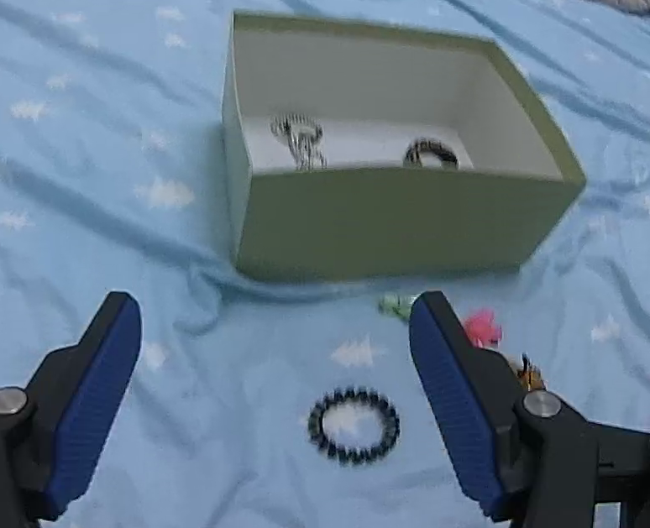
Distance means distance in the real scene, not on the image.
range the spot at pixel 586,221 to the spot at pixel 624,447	16.9 inches
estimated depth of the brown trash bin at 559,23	Not in frame
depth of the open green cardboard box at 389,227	13.0 inches
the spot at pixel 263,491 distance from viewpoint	10.8 inches
